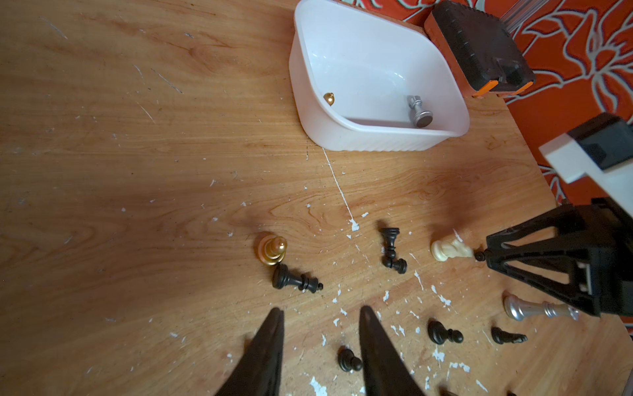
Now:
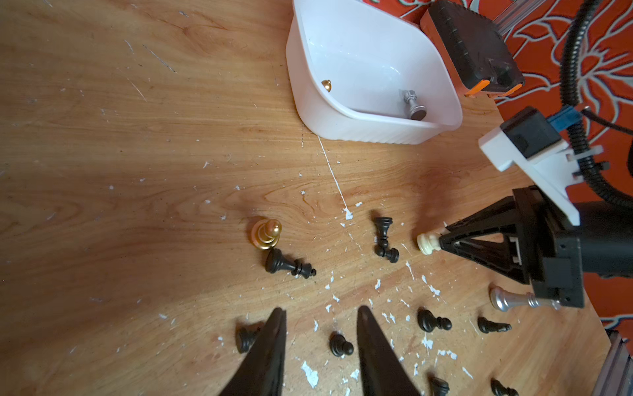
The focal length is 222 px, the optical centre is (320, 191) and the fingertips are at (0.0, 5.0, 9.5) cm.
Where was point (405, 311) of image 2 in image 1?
[414, 323]
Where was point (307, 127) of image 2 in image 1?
[311, 140]
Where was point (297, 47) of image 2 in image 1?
[299, 61]
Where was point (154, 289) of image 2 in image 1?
[165, 308]
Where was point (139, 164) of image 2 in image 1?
[149, 185]
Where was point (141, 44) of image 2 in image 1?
[149, 68]
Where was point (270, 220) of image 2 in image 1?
[276, 236]
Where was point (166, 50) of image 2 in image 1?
[173, 72]
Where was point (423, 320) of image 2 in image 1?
[434, 332]
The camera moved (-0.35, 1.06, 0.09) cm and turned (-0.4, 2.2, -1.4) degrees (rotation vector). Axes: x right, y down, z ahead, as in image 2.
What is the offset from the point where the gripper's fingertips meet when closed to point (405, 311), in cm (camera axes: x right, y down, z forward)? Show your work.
In image 1: (414, 323)
Lens distortion: small, but non-square pixels can throw off triangulation
Depth ≈ 24.5 cm
Right of the camera ≈ 9.4 cm
Down from the camera ≈ 12.4 cm
From the fingertips = (right, down, depth) - fingertips = (9.4, 12.4, 24.5) - (0.0, 5.0, 9.5) = (9.4, 7.4, 15.0) cm
Between the fingers? no
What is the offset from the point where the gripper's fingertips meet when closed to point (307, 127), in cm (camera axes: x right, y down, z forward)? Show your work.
In image 1: (311, 140)
Lens distortion: small, but non-square pixels can throw off triangulation
Depth ≈ 26.1 cm
Right of the camera ≈ -1.5 cm
Down from the camera ≈ -7.0 cm
From the fingertips = (right, down, depth) - fingertips = (-1.5, -7.0, 26.1) - (0.0, 5.0, 9.5) = (-1.5, -12.0, 16.6) cm
Between the fingers? no
